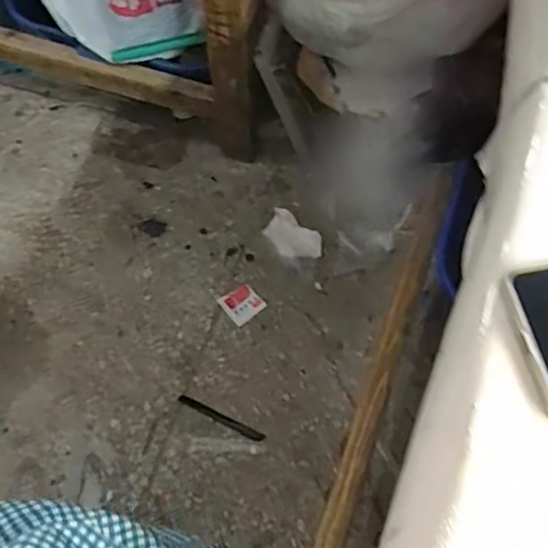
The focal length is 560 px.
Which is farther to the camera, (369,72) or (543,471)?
(369,72)

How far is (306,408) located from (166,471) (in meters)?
0.243

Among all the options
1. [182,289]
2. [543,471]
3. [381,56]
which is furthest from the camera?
[182,289]

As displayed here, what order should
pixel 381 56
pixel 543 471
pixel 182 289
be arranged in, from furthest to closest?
pixel 182 289 > pixel 381 56 > pixel 543 471

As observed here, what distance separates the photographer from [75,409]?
0.920 meters

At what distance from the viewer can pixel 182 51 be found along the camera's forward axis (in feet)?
3.413

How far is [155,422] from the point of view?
913 mm

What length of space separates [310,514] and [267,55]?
2.438 ft

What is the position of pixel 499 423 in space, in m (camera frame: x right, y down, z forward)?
(0.101, 0.067, 0.251)

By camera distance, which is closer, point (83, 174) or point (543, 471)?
point (543, 471)

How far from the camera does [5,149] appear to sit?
1136 mm

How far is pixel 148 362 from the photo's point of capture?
95.9 cm

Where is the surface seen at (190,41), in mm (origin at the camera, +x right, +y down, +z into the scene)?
(-154, -427, 1032)

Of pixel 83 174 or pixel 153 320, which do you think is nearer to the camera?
pixel 153 320

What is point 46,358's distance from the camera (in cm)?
95.7

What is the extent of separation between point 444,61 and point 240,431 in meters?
0.681

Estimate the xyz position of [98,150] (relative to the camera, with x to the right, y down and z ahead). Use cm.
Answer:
(-36.0, -25.3, 115.3)

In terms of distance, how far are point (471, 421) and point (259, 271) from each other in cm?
78.7

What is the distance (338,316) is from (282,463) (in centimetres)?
26.7

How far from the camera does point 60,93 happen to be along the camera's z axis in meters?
1.187

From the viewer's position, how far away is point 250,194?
1102mm

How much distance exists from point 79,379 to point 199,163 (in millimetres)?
473

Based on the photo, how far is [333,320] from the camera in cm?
99.2
